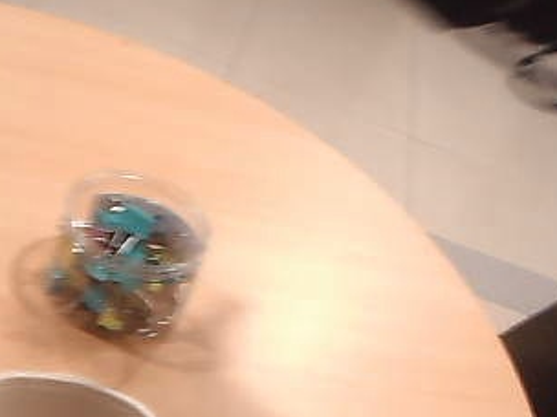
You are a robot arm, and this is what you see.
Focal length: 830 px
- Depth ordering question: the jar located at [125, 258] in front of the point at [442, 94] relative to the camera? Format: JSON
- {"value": true}
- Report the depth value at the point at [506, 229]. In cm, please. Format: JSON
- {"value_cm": 232.8}
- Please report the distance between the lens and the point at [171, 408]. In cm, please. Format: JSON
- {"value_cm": 50.9}
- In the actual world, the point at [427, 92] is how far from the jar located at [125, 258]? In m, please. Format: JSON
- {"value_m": 2.418}
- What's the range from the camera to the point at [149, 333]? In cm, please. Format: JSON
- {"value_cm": 55.1}
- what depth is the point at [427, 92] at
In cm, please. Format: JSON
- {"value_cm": 284.0}
